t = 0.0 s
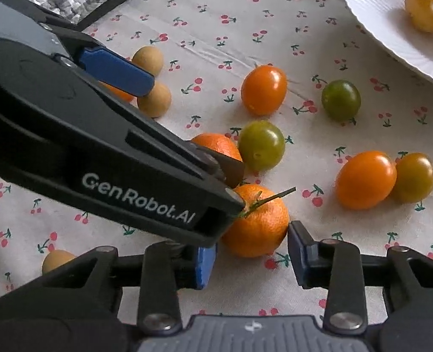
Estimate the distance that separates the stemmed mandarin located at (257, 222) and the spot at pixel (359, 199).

I'd say 6.8 centimetres.

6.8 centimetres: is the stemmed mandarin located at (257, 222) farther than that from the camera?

Yes.

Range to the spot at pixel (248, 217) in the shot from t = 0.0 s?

Somewhere near 13.4 centimetres.

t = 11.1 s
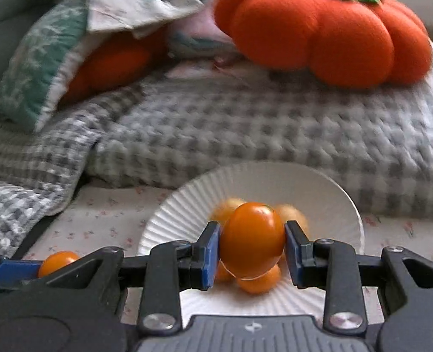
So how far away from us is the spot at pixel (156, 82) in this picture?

The spot at pixel (156, 82) sits about 52.5 centimetres away.

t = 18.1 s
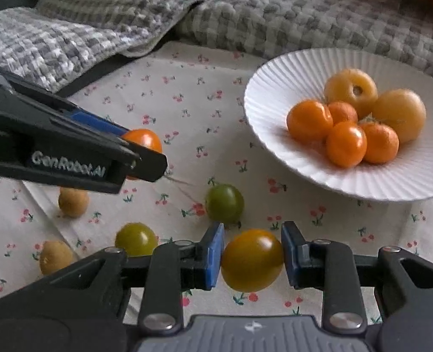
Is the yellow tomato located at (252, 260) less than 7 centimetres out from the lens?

No.

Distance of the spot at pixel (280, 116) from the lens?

Depth: 26.2 centimetres.

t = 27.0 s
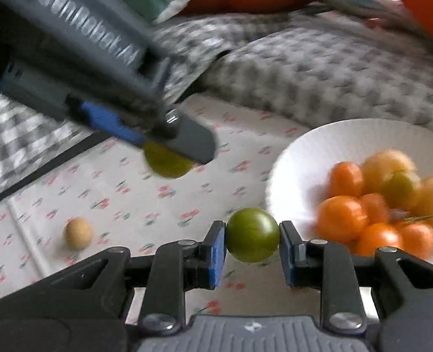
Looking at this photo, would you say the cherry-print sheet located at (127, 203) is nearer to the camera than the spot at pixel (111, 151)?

Yes.

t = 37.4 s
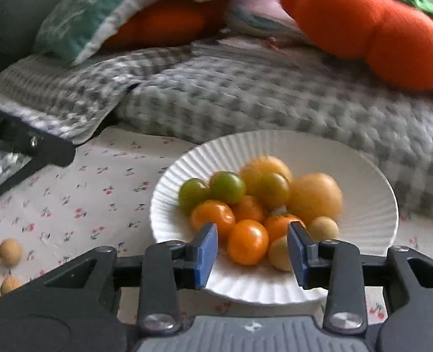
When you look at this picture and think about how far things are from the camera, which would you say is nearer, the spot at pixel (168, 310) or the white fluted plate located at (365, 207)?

The spot at pixel (168, 310) is closer.

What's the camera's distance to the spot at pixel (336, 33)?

About 35.7 centimetres.

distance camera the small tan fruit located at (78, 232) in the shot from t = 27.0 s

Around 24.8 centimetres.

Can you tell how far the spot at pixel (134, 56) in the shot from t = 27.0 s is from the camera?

It's roughly 8.2 centimetres from the lens.

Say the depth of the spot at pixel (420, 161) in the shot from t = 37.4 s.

It's about 27.5 centimetres away.

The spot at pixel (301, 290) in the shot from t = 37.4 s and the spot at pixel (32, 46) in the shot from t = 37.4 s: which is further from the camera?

The spot at pixel (32, 46) in the shot from t = 37.4 s, it's more distant.

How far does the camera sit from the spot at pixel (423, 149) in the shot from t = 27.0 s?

25.7 centimetres, roughly.

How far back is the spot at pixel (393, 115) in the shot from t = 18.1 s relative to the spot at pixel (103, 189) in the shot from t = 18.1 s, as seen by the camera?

Just about 11.4 centimetres.

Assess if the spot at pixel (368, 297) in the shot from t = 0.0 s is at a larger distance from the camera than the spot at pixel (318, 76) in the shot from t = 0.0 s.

No.

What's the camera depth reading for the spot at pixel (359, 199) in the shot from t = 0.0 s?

About 16.3 centimetres from the camera.

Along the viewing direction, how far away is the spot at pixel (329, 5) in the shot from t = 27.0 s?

Roughly 50.1 centimetres from the viewpoint.

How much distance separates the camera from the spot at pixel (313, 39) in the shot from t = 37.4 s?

Somewhere near 39.3 centimetres.

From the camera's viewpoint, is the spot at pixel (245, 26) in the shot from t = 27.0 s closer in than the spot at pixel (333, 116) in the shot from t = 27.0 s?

No.

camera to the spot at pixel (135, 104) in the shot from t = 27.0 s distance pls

I'd say 9.1 centimetres.

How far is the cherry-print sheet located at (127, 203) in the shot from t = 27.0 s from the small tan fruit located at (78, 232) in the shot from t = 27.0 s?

approx 6.2 centimetres

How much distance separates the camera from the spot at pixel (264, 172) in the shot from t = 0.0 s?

The spot at pixel (264, 172) in the shot from t = 0.0 s sits about 19.5 centimetres away.

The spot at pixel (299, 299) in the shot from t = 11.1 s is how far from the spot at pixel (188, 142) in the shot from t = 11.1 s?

Just about 24.2 centimetres.

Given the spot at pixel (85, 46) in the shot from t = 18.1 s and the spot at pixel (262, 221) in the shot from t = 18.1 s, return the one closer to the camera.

The spot at pixel (262, 221) in the shot from t = 18.1 s, I think.

